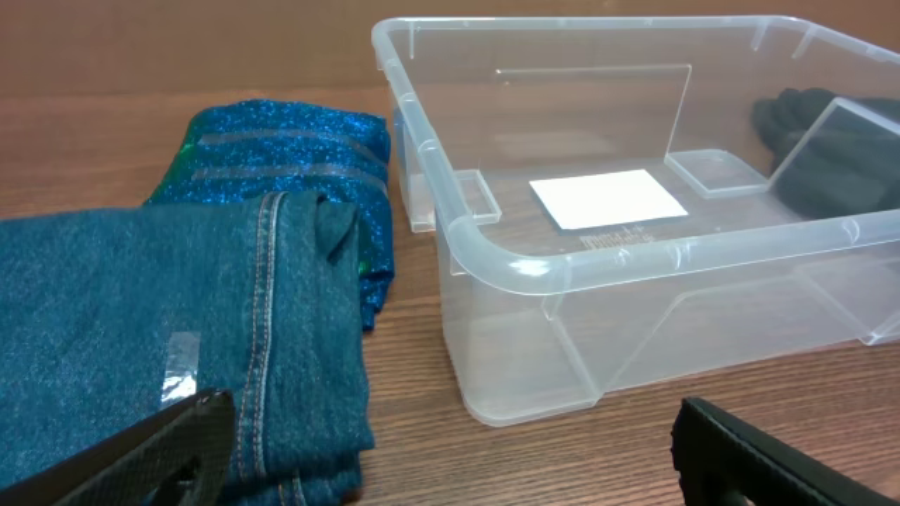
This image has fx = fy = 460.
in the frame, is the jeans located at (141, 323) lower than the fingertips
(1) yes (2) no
(2) no
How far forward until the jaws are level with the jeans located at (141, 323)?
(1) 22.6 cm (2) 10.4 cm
(2) 10.4 cm
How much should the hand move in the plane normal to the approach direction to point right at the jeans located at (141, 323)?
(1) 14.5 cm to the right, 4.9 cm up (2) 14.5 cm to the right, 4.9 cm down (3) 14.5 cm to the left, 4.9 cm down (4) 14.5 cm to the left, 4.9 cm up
(3) 14.5 cm to the left, 4.9 cm down
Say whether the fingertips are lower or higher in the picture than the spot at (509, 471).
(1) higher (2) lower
(1) higher
